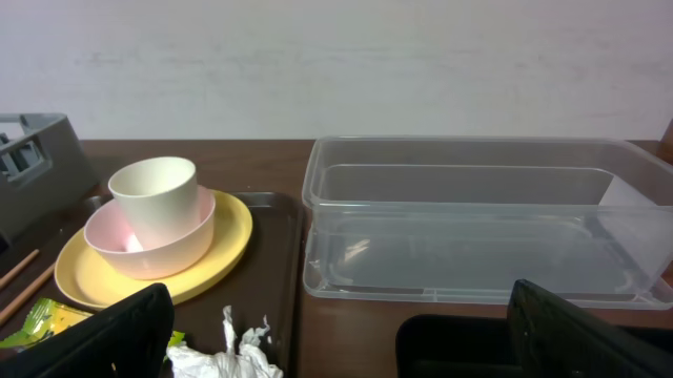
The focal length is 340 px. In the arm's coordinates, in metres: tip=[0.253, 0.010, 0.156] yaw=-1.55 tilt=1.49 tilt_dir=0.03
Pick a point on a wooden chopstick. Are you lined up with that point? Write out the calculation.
Wooden chopstick: at (26, 260)
Where the gripper would land if lowered vertically: below the image
Gap right in the image: about -0.321 m
Gap up in the image: about 0.196 m
Image right, in the arm's axes = (cos(yaw), sin(yaw)) = (cos(-1.55), sin(-1.55)) = (0.021, -1.000)
Image up, in the arm's axes = (-sin(yaw), cos(yaw)) = (1.000, 0.021)
Move = gap right * image right + gap up * image up = -0.321 * (0.021, -1.000) + 0.196 * (1.000, 0.021) = (0.189, 0.325) m
Target = tip + move = (0.253, 0.010) + (0.189, 0.325) = (0.442, 0.335) m
Length of the move = sqrt(0.189^2 + 0.325^2) = 0.376 m
Lined up (within 0.02 m)? 0.376 >= 0.02, so no
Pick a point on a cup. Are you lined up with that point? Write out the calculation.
Cup: at (158, 176)
Where the gripper would land if lowered vertically: below the image
Gap right in the image: about -0.176 m
Gap up in the image: about 0.228 m
Image right, in the arm's axes = (cos(yaw), sin(yaw)) = (cos(-1.55), sin(-1.55)) = (0.021, -1.000)
Image up, in the arm's axes = (-sin(yaw), cos(yaw)) = (1.000, 0.021)
Move = gap right * image right + gap up * image up = -0.176 * (0.021, -1.000) + 0.228 * (1.000, 0.021) = (0.224, 0.181) m
Target = tip + move = (0.253, 0.010) + (0.224, 0.181) = (0.477, 0.191) m
Length of the move = sqrt(0.224^2 + 0.181^2) = 0.288 m
Lined up (within 0.02 m)? 0.288 >= 0.02, so no
